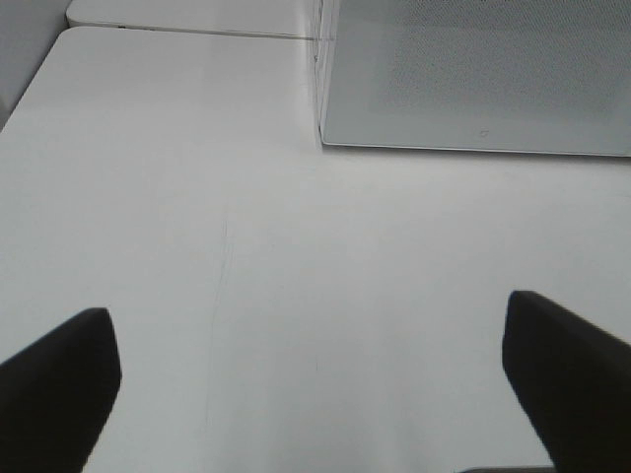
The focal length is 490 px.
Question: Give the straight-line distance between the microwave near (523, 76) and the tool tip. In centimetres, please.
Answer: I'd put it at 44.7 centimetres.

